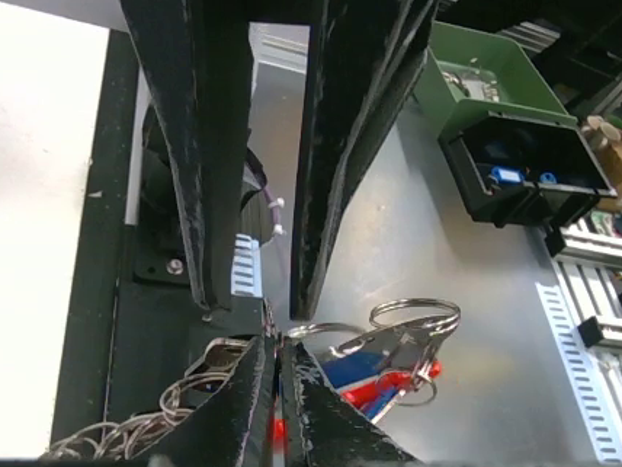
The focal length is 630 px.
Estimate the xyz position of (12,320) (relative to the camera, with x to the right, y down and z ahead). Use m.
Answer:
(-0.228, 0.066, 0.467)

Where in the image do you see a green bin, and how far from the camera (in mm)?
[487,76], 963 mm

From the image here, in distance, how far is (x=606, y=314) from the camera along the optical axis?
2.452 ft

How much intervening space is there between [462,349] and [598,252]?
0.881 ft

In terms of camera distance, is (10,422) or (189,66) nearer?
(189,66)

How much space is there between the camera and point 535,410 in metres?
0.62

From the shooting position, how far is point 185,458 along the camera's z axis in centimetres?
7.6

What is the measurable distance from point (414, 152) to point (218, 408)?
724mm

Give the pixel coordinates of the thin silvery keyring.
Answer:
(271, 323)

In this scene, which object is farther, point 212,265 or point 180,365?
point 180,365

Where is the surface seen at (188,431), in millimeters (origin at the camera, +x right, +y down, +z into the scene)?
(-17, 28, 87)

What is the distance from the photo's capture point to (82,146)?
59.9 cm

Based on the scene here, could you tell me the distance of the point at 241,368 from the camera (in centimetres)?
11.9

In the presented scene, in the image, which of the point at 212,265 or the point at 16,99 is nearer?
the point at 212,265

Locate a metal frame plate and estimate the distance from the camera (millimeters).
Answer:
(422, 253), 689 millimeters

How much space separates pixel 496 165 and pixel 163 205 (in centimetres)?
46.1

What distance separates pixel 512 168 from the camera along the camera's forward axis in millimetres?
836

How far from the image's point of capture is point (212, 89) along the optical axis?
12.8cm

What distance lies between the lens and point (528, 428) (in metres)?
0.60

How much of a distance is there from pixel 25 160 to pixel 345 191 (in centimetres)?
50.8
